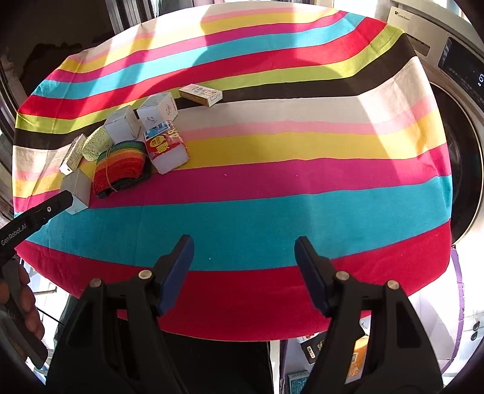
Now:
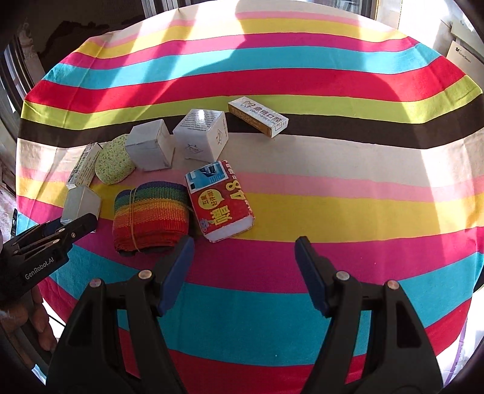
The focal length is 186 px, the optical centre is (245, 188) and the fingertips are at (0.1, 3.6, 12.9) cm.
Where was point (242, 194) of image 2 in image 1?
[177, 134]
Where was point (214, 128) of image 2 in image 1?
[163, 103]
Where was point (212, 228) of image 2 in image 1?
[156, 155]
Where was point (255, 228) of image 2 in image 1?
[191, 160]
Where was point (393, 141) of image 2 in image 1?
[322, 94]
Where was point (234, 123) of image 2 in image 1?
[184, 103]
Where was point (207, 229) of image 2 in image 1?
[154, 156]
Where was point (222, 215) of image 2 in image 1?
[163, 147]
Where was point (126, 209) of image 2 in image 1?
[103, 161]
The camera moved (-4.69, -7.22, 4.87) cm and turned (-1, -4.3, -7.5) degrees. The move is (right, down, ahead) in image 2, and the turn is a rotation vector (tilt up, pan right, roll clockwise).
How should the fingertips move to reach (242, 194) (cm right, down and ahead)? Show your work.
Match in image 1: (177, 134)
Lens distortion: too large to triangulate
Depth by eye ≈ 13.6 cm
Right of the camera = (x - centre x) · depth / focal length = (242 - 245) · 13.6 / 186 = -0.2 cm
Down from the camera = (y - centre y) · depth / focal length = (194 - 188) · 13.6 / 186 = 0.4 cm
From the fingertips = (right, down, depth) - fingertips = (-0.2, 0.4, 13.6) - (0.1, 3.6, 12.9) = (-0.3, -3.2, 0.7) cm
Between the fingers? no
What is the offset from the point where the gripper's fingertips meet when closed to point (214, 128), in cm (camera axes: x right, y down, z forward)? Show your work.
Match in image 1: (163, 103)
Lens distortion: too large to triangulate
Depth by eye ≈ 16.7 cm
Right of the camera ≈ -2.9 cm
Down from the camera ≈ -5.6 cm
From the fingertips = (right, down, depth) - fingertips = (-2.9, -5.6, 16.7) - (0.1, 3.6, 12.9) = (-3.0, -9.2, 3.8) cm
Between the fingers? no
